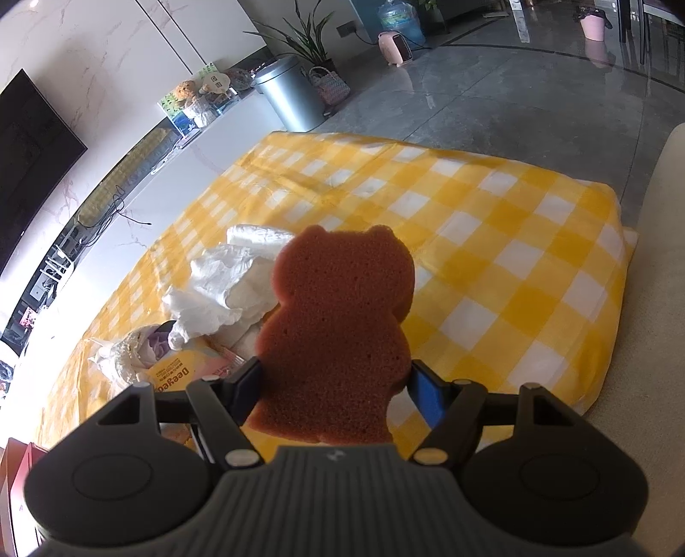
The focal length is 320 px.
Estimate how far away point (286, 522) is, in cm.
4.2
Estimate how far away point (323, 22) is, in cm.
144.9
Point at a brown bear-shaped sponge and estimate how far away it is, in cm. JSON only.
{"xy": [338, 334], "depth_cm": 12.6}
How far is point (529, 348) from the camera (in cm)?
15.9
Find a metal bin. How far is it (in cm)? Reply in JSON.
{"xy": [291, 94], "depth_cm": 133.9}
